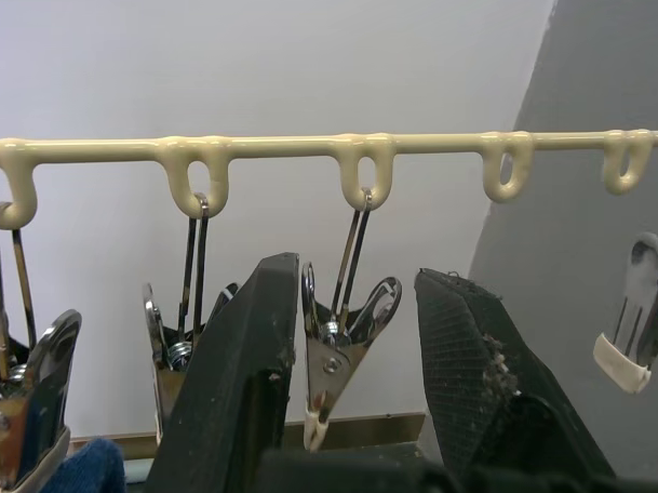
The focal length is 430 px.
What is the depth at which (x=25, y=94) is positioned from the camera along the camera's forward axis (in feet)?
1.552

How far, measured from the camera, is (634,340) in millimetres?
205

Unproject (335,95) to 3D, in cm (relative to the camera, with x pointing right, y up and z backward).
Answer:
(0.8, 19.4, -54.6)

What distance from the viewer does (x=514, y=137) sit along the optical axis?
0.175m

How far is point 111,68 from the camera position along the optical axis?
0.482 metres

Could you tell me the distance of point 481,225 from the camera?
0.669 m

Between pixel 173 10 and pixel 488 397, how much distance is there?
537 mm

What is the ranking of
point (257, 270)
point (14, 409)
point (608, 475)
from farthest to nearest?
point (14, 409) > point (257, 270) > point (608, 475)

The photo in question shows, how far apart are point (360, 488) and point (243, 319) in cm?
3.7

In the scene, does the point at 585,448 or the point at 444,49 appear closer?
the point at 585,448

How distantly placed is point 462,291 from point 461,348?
14 mm

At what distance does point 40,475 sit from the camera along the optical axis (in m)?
0.149

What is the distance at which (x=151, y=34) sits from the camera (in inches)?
18.78

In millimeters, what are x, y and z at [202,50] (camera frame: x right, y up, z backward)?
(-149, 231, -495)

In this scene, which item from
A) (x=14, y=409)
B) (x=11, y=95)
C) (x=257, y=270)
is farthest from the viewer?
(x=11, y=95)

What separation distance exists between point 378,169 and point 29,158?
113 mm

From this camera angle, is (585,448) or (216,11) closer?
(585,448)

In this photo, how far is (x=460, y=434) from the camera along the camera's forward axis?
7.0 cm

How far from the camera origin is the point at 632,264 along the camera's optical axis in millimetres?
191

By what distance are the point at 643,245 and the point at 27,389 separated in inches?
9.86

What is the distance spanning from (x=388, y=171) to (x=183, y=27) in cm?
43.6

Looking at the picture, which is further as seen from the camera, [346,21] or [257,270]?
[346,21]

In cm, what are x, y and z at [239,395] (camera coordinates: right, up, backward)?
(-1.3, -2.1, -6.1)
